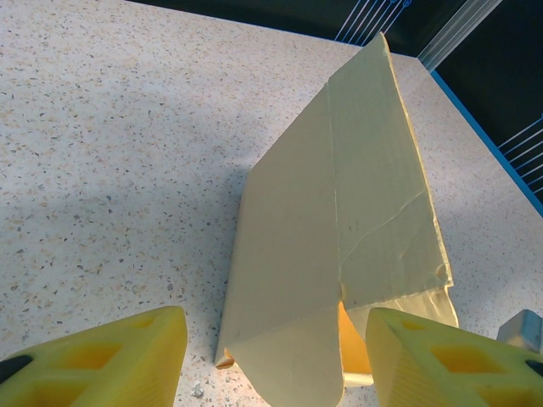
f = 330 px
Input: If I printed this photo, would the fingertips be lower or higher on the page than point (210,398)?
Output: Higher.
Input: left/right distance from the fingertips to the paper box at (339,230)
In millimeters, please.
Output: Right by 28 millimeters.
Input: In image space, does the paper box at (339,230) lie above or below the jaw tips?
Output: Above.
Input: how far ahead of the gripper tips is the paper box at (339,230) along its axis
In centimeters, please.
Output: 6.0 centimeters.
